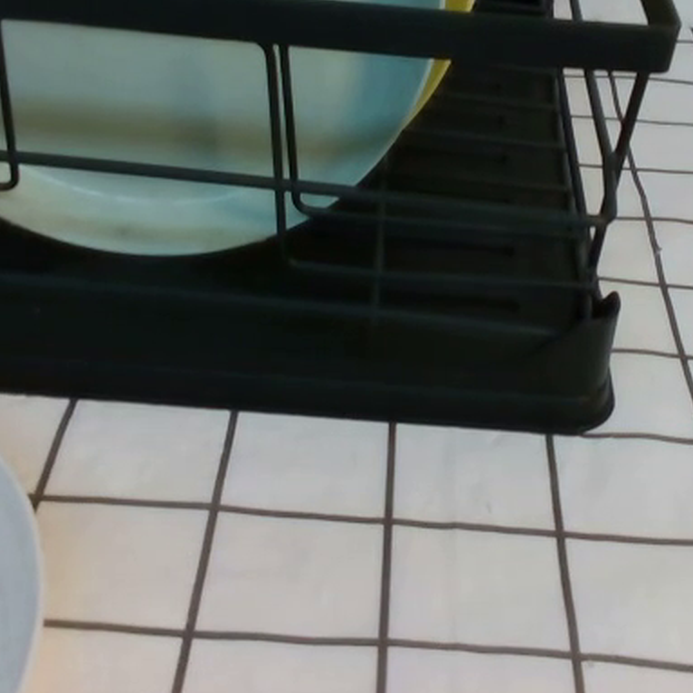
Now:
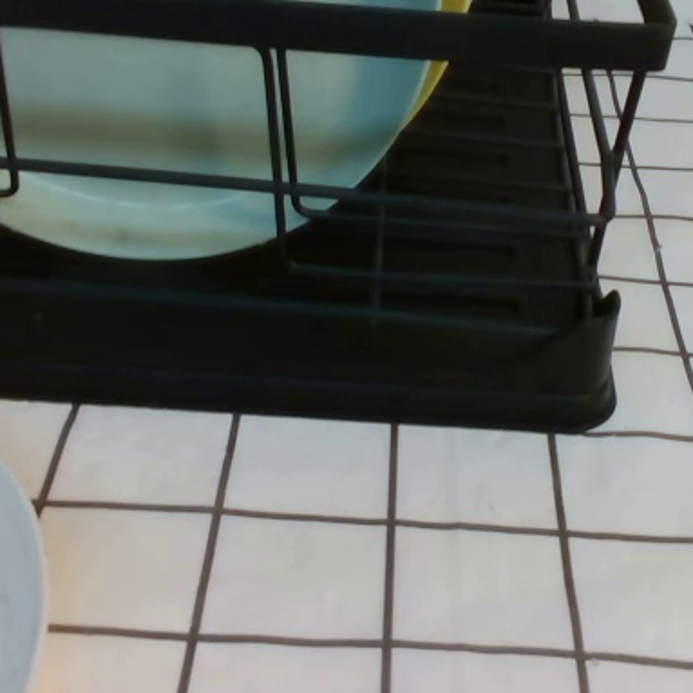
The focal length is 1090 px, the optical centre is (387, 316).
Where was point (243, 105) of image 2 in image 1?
[243, 102]
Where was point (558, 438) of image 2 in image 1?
[555, 439]
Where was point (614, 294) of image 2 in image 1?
[613, 295]
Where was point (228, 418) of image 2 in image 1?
[226, 415]
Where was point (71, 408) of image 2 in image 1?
[68, 402]
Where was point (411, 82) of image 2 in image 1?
[413, 81]
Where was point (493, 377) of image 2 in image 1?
[491, 377]
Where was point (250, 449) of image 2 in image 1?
[248, 446]
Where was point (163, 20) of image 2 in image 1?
[167, 15]
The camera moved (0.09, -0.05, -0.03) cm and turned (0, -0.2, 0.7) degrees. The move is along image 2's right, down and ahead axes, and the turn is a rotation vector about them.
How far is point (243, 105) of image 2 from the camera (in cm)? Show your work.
In image 1: (243, 102)
Lens distortion: small
With the camera's turn undone = (243, 102) rotated by (0, 0.2, -0.7) degrees = (244, 104)
Shift in x = 244 - 243 = 1 px, too small to triangulate
Depth ≈ 33.4 cm
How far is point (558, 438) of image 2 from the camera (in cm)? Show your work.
In image 1: (555, 439)
Lens distortion: small
With the camera's turn undone = (555, 439) rotated by (0, 0.2, -0.7) degrees = (560, 437)
Shift in x = 560 - 558 = 2 px, too small to triangulate
Depth ≈ 30.0 cm
